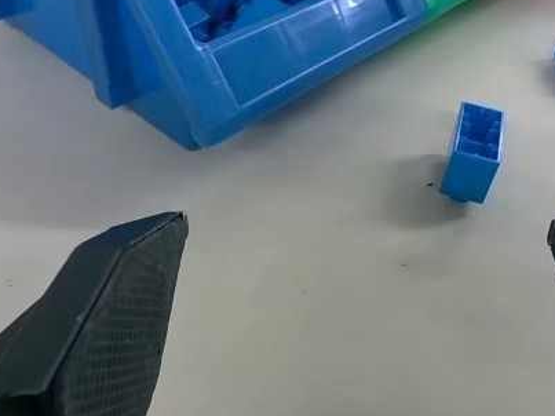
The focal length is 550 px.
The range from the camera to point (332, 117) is 8.7in.
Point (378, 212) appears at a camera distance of 7.3in.
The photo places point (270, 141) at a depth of 8.3in.
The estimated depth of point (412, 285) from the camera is 6.4in.
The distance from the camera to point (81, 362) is 2.5in.
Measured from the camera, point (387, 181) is 7.8in away.
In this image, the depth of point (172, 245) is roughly 3.8in.
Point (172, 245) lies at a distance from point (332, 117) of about 5.5in.
